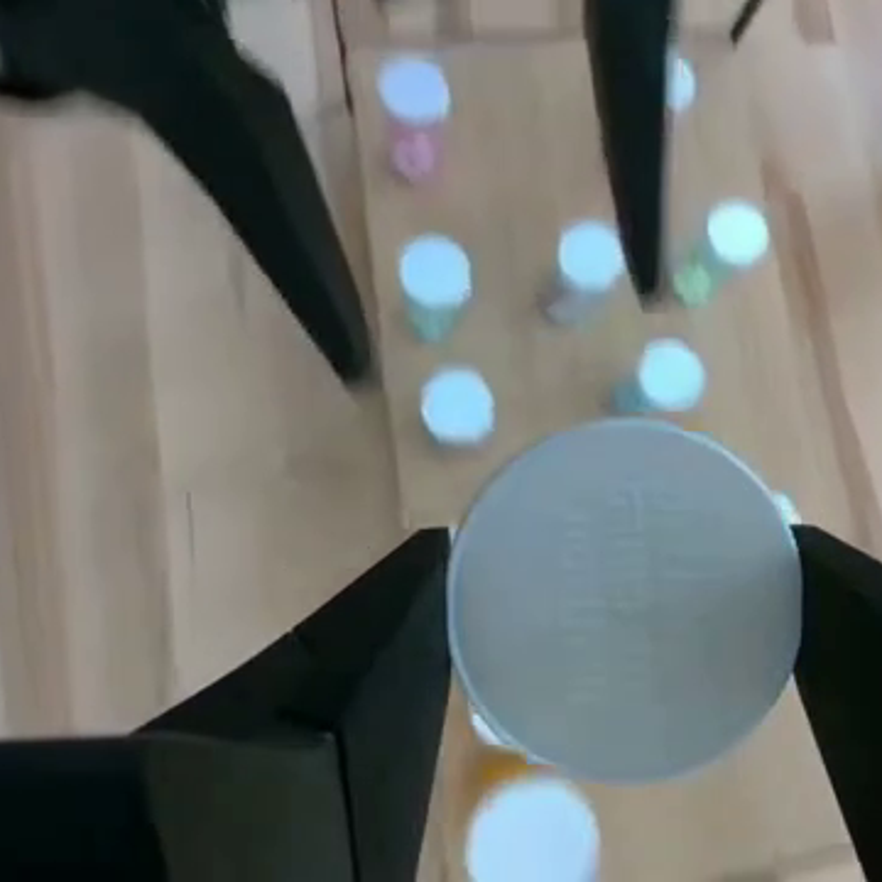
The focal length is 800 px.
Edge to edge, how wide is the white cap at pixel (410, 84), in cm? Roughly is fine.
3 cm
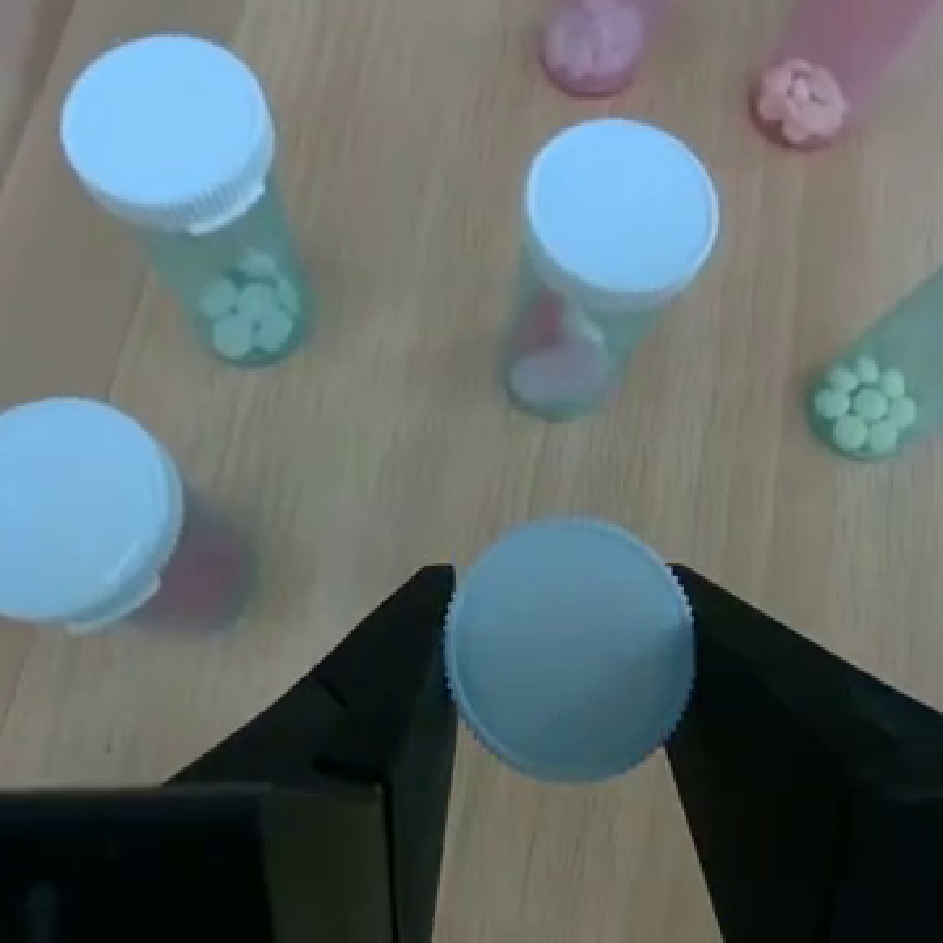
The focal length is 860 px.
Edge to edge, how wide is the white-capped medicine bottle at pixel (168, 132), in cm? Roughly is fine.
2 cm
